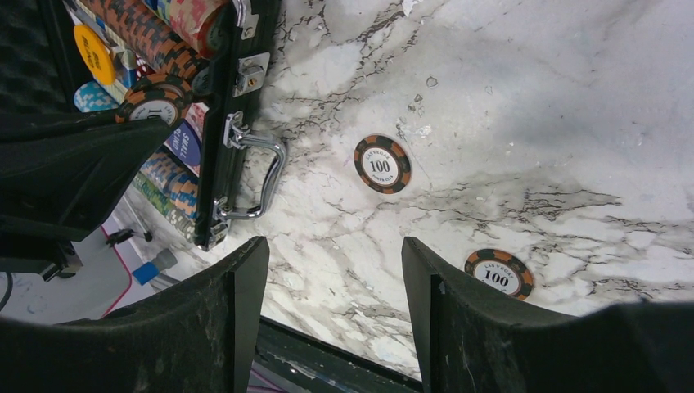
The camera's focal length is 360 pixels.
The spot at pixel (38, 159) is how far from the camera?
~169 mm
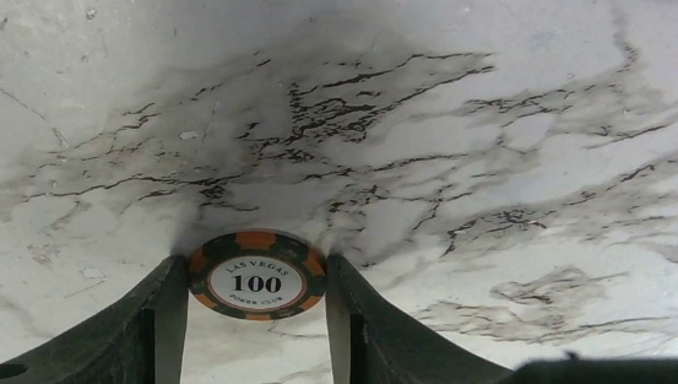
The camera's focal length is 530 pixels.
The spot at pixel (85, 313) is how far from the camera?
~162 mm
